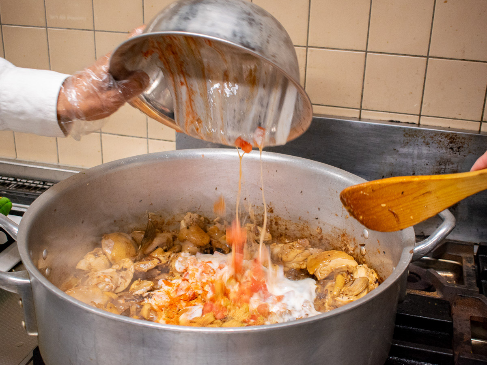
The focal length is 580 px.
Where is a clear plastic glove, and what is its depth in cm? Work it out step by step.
Position in the image: (95, 95)
Opposite edges: (60, 124), (143, 28)
Apparent span = sqrt((143 - 60)^2 + (124 - 28)^2) = 127 px
True span ≈ 16.3 cm
Distance from the camera = focal length * true span / apparent span = 580 * 16.3 / 127 = 74.4 cm
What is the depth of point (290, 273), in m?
0.923
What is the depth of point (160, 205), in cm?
96.9
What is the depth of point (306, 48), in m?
1.018
